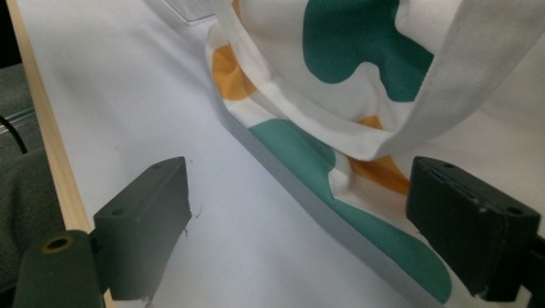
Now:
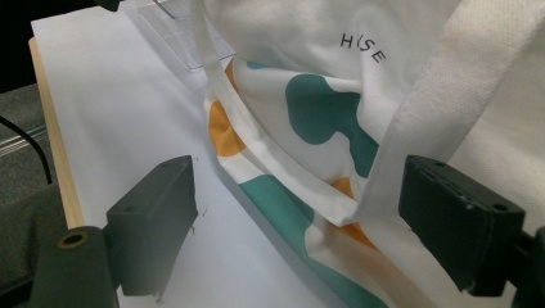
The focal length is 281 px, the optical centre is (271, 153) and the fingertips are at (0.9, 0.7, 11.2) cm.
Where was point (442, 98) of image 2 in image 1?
out of view
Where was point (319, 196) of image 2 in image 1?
[343, 135]
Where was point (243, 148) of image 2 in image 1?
[252, 91]
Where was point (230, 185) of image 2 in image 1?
[238, 130]
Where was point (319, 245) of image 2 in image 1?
[344, 188]
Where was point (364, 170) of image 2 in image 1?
[404, 94]
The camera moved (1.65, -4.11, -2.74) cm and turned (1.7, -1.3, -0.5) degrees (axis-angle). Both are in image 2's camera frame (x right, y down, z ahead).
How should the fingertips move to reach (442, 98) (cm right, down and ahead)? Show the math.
Match in image 1: out of view, so can't triangulate
Depth ≈ 8.3 cm
Right of the camera = (x - centre x) · depth / focal length = (442 - 271) · 8.3 / 281 = 5.1 cm
Down from the camera = (y - centre y) · depth / focal length = (98 - 153) · 8.3 / 281 = -1.6 cm
From the fingertips = (right, down, depth) - fingertips = (5.1, -1.6, 8.3) - (0.9, 0.7, 11.2) = (4.2, -2.3, -2.9) cm
If I closed now, would that point be between the fingertips? no
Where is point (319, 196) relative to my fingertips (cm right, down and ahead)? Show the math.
Match in image 1: (343, 135)
Lens distortion: small
Corrected for the turn = (343, 135) rotated by (-1.7, 1.3, 0.5) degrees = (350, 144)
Parallax in y = 144 - 196 = -52 px
Pixels from centre = 144 - 153 = -9 px
Depth = (focal length · move down - pixels from centre · move ahead) / parallax = (281 · (-4.11) - (-9) · (-2.74)) / (-52) = (-1154.91 - 24.66) / (-52) = -1179.57 / (-52) = 22.7 cm
Right of the camera = (x - centre x) · depth / focal length = (319 - 271) · 22.7 / 281 = 3.9 cm
Down from the camera = (y - centre y) · depth / focal length = (196 - 153) · 22.7 / 281 = 3.5 cm
From the fingertips = (right, down, depth) - fingertips = (3.9, 3.5, 22.7) - (0.9, 0.7, 11.2) = (3.0, 2.8, 11.5) cm
If I closed now, would that point be between the fingertips? no
